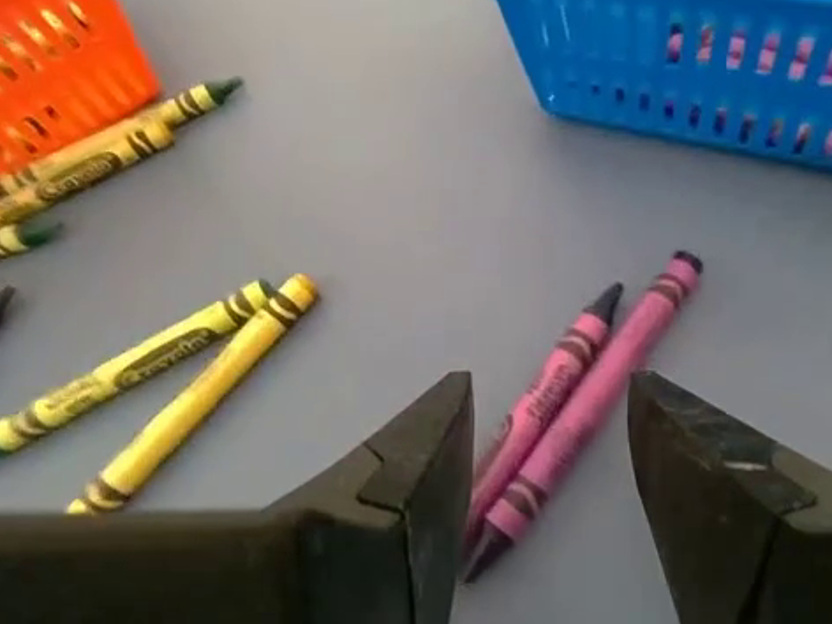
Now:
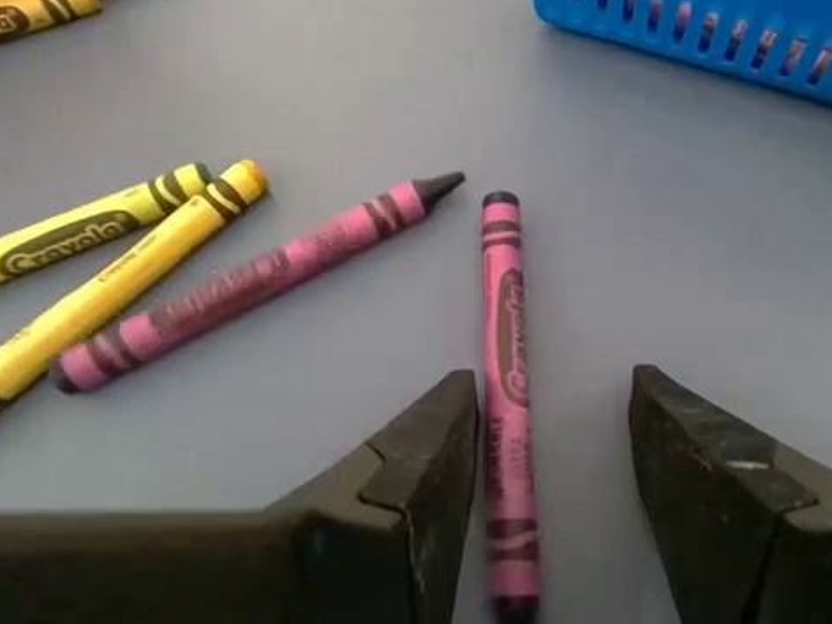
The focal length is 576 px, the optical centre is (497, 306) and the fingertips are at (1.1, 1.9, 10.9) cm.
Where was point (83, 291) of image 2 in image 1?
[180, 402]
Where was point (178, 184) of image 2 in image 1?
[247, 299]
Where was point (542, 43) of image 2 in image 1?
[547, 130]
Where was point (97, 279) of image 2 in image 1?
[191, 387]
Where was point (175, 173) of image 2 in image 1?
[243, 291]
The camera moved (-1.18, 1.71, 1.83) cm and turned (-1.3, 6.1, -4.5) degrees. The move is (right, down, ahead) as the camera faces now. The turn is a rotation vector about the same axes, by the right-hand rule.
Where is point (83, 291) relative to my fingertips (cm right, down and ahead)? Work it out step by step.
Match in image 1: (180, 402)
Lens distortion: small
Without the rotation = (180, 402) rotated by (1.3, -6.1, 4.5) degrees = (89, 365)
Shift in y = 365 - 291 = 74 px
Pixels from centre = 365 - 306 = 59 px
Depth = (focal length * move down - pixels from centre * move ahead) / shift = (576 * 1.71 - 59 * 1.83) / 74 = (984.96 - 107.97) / 74 = 876.99 / 74 = 11.9 cm
Right of the camera = (x - centre x) * depth / focal length = (83 - 497) * 11.9 / 576 = -8.6 cm
Down from the camera = (y - centre y) * depth / focal length = (291 - 306) * 11.9 / 576 = -0.3 cm
Offset = (right, down, depth) - fingertips = (-8.6, -0.3, 11.9) - (1.1, 1.9, 10.9) = (-9.7, -2.2, 1.0) cm
Between the fingers? no
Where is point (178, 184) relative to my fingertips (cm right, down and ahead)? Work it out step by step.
Match in image 1: (247, 299)
Lens distortion: small
Without the rotation = (247, 299) rotated by (1.3, -6.1, 4.5) degrees = (172, 262)
Shift in y = 262 - 184 = 78 px
Pixels from centre = 262 - 306 = -44 px
Depth = (focal length * move down - pixels from centre * move ahead) / shift = (576 * 1.71 - (-44) * 1.83) / 78 = (984.96 - (-80.52)) / 78 = 1065.48 / 78 = 13.7 cm
Right of the camera = (x - centre x) * depth / focal length = (178 - 497) * 13.7 / 576 = -7.6 cm
Down from the camera = (y - centre y) * depth / focal length = (184 - 306) * 13.7 / 576 = -2.9 cm
Offset = (right, down, depth) - fingertips = (-7.6, -2.9, 13.7) - (1.1, 1.9, 10.9) = (-8.7, -4.8, 2.8) cm
Between the fingers? no
